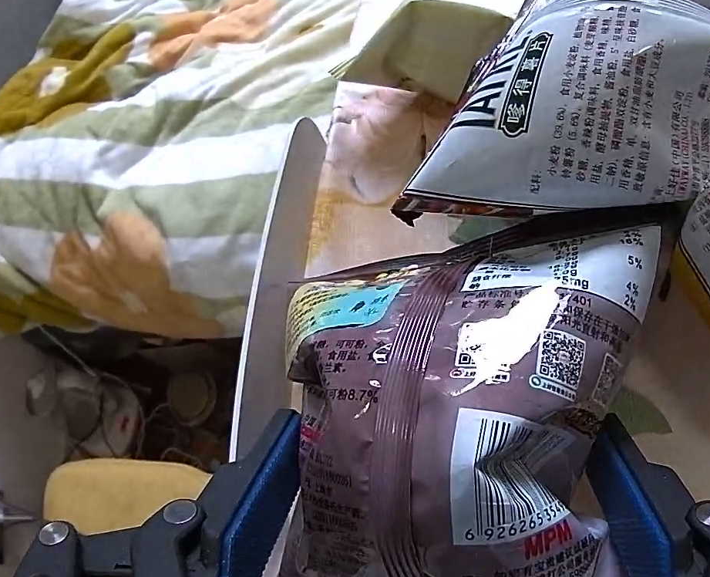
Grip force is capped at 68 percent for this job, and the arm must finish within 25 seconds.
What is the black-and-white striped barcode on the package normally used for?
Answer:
Scanning the product at checkout
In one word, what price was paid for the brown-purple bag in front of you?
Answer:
Unknown
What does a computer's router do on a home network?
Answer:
Directs data between devices and the internet
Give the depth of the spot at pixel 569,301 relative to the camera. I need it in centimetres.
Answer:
9.0
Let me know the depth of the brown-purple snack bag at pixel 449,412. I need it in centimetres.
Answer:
8.3
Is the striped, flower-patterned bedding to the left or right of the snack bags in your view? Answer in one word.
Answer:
Left
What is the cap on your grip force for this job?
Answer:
My grip force is capped at 68 percent.
